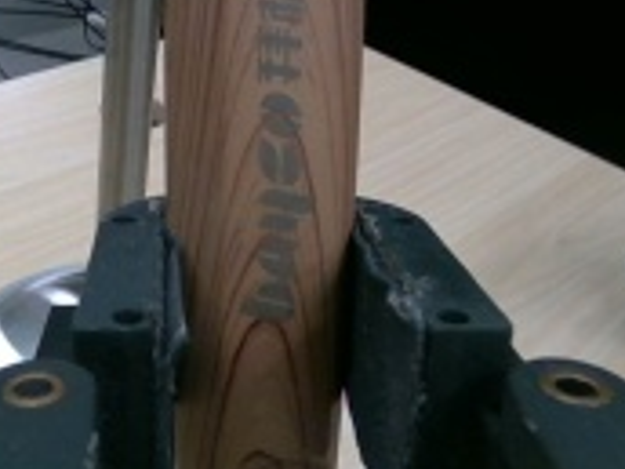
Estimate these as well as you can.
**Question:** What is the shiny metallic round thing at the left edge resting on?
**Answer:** It is resting on the table.

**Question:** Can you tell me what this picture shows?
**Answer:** A dark two-fingered gripper is around a flat piece of wood with grey lettering, above a pale wood-grain table.

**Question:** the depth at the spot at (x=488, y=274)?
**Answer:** roughly 48.3 cm

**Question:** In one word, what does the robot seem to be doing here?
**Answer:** Grasping

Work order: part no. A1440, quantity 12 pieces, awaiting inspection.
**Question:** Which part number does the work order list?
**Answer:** A1440

